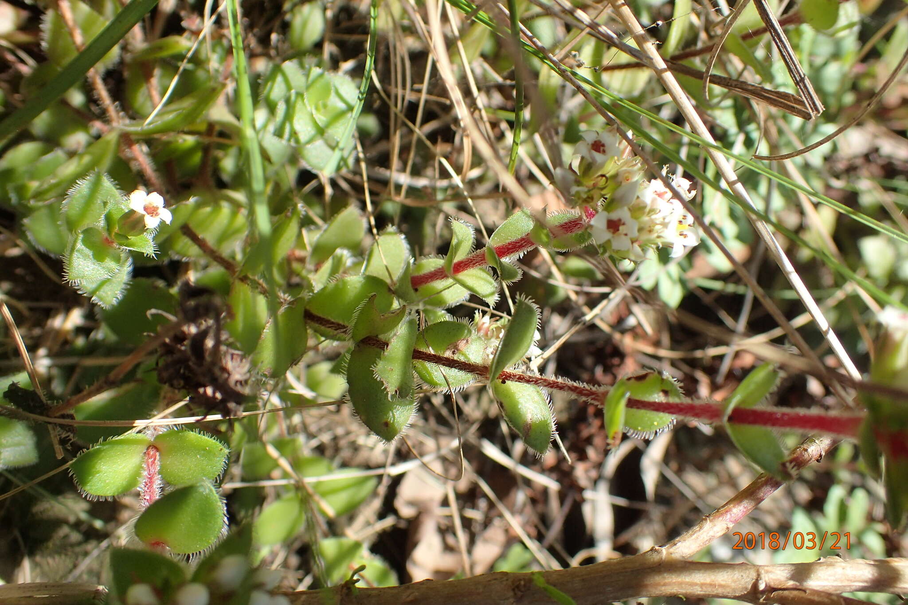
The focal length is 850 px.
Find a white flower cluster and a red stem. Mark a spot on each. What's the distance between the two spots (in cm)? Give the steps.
White flower cluster: pixel (627, 200), depth ≈ 12.0 cm
Red stem: pixel (678, 410), depth ≈ 11.8 cm
Difference across the image ≈ 3.0 cm
Depth difference = 12.0 - 11.8 = 0.2 cm
Total distance = √(difference across the image² + depth difference²) = √(3.0² + 0.2²) = 3.0 cm
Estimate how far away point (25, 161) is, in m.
0.15
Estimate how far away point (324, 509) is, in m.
0.17
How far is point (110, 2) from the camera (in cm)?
15.3
